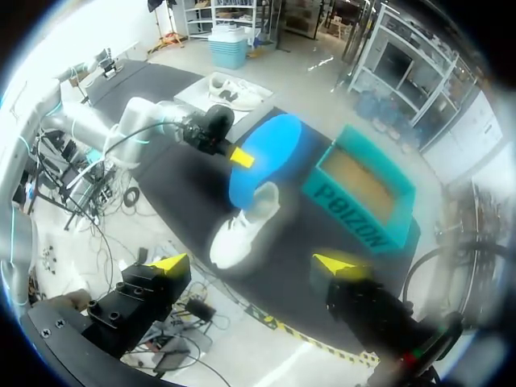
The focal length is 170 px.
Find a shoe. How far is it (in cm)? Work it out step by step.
Pixel: (231, 245)
Edges: (218, 268), (272, 183)
Apparent size = sqrt((272 - 218)**2 + (268 - 183)**2) = 101 px
Real size ~ 28.4 cm
Depth = focal length * real size / apparent size = 170 * 28.4 / 101 = 47.8 cm
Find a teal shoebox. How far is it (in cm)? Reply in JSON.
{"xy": [388, 214], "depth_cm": 55.9}
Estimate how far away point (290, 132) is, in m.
0.285
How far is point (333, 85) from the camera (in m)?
2.146
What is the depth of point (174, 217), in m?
0.544
